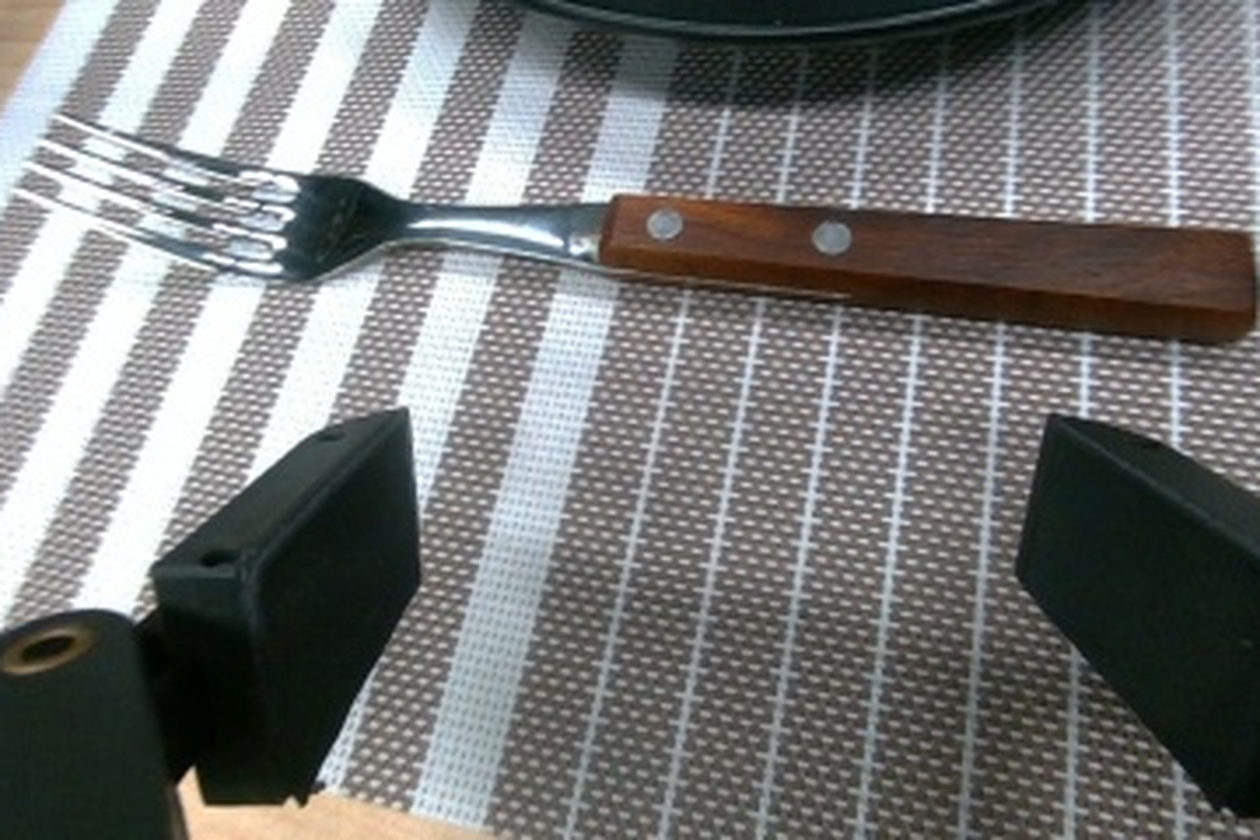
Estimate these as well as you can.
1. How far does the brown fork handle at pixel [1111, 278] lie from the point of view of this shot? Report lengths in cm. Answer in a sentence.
Measured from the camera, the brown fork handle at pixel [1111, 278] is 11.1 cm away.
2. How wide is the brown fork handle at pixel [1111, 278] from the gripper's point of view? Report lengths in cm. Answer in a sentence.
Measured across, the brown fork handle at pixel [1111, 278] comes to 1.5 cm.
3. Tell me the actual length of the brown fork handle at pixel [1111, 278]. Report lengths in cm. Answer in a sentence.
Based on the photo, the length of the brown fork handle at pixel [1111, 278] is estimated at 9.6 cm.
